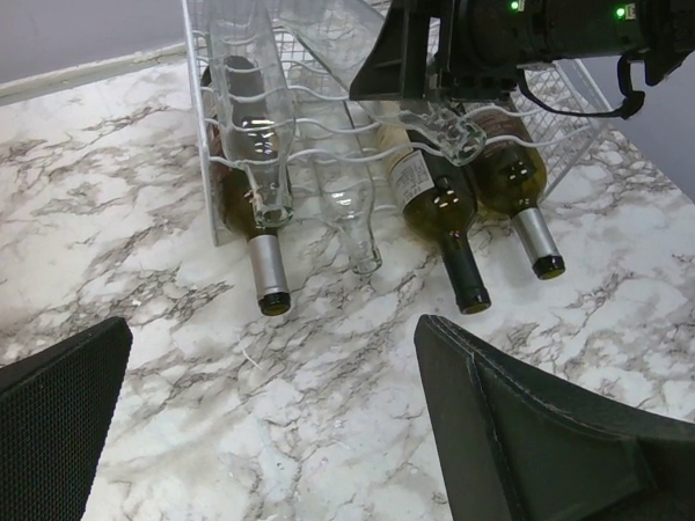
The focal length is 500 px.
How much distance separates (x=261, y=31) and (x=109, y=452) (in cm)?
38.9

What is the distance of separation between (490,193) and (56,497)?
50.7 cm

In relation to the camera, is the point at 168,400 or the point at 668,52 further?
the point at 168,400

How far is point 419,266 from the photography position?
1.745 ft

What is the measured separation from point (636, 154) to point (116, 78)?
665 mm

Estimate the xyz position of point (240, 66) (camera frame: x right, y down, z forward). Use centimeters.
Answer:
(-9.4, -16.9, 43.0)

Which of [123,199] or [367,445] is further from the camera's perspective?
[123,199]

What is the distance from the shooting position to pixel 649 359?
0.528m

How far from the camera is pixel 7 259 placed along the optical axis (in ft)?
1.474

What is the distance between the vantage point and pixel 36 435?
0.090 meters

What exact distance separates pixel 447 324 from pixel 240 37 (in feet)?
1.330

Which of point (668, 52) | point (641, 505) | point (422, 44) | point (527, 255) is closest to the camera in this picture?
point (641, 505)

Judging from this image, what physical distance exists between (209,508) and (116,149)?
38.5 centimetres

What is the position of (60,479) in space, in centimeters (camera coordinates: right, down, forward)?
(-6.1, 4.6, 9.9)

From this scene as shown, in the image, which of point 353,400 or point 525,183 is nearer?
point 353,400

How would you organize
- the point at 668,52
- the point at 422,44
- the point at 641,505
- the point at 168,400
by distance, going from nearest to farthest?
the point at 641,505, the point at 668,52, the point at 422,44, the point at 168,400

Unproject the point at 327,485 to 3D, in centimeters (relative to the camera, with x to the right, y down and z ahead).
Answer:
(-1.7, 18.5, 40.9)

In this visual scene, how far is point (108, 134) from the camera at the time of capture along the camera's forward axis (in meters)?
0.545

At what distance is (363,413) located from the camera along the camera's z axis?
444mm

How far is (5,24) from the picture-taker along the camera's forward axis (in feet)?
1.670

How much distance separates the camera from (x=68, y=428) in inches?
4.07

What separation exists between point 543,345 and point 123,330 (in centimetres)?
45.7

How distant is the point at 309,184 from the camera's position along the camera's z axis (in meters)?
0.519
